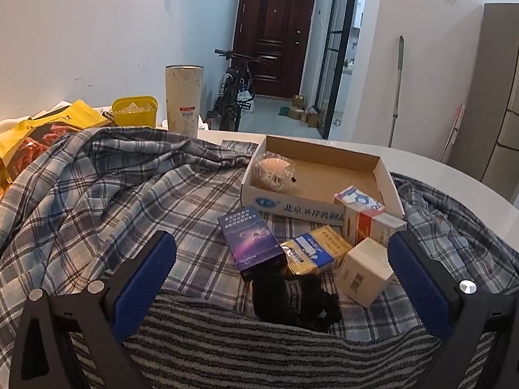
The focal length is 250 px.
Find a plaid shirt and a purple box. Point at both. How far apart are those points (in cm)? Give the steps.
Plaid shirt: pixel (109, 202), depth ≈ 30.6 cm
Purple box: pixel (250, 239), depth ≈ 26.6 cm
Difference across the image ≈ 21.9 cm
Depth difference = 30.6 − 26.6 = 4.0 cm
Total distance = √(difference across the image² + depth difference²) = √(21.9² + 4.0²) = 22.3 cm
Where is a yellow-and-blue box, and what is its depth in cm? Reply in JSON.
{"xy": [316, 252], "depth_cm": 27.4}
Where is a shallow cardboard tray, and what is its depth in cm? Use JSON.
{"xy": [382, 177], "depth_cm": 45.1}
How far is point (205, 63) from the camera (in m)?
2.337
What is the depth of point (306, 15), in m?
3.702
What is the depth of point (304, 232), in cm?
33.5
